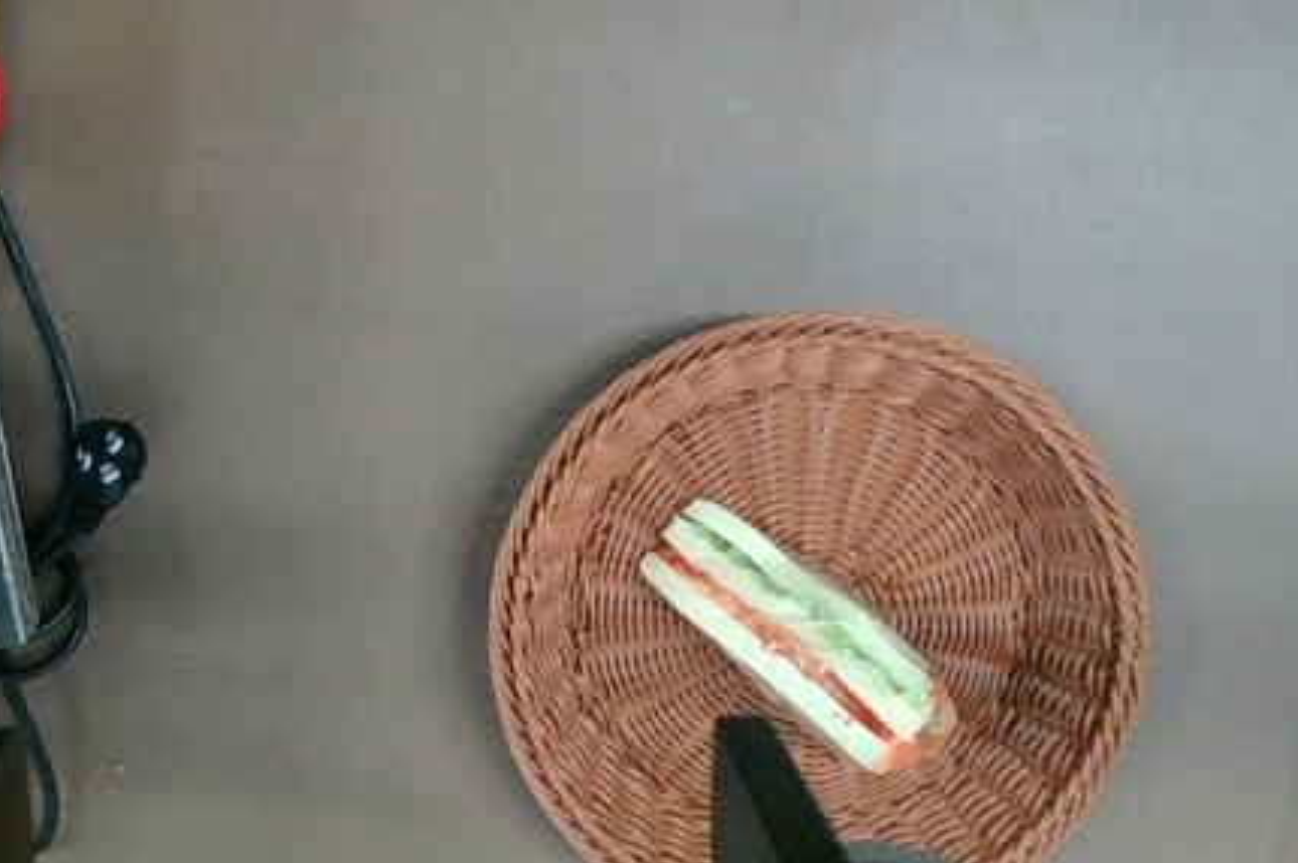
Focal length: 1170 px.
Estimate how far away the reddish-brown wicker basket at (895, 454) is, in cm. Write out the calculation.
Physical size ~ 28.8 cm
Opposite edges: (493, 652), (1140, 572)
Apparent size = sqrt((1140 - 493)**2 + (652 - 572)**2) = 652 px
Distance = focal length * physical size / apparent size = 1170 * 28.8 / 652 = 51.7 cm
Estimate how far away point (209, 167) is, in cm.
55.8
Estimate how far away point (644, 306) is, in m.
0.56
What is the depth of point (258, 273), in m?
0.56
